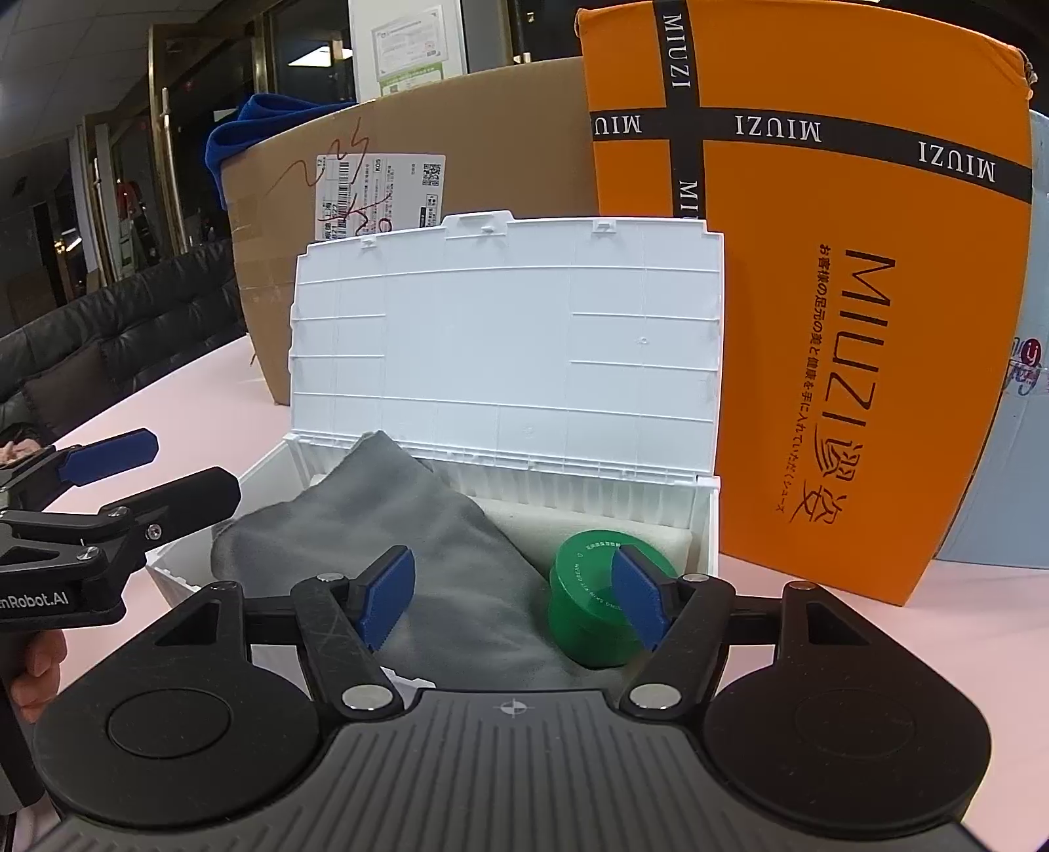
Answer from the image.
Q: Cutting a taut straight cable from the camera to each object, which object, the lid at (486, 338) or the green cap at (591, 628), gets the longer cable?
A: the lid
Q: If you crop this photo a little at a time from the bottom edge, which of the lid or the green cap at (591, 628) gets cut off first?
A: the green cap
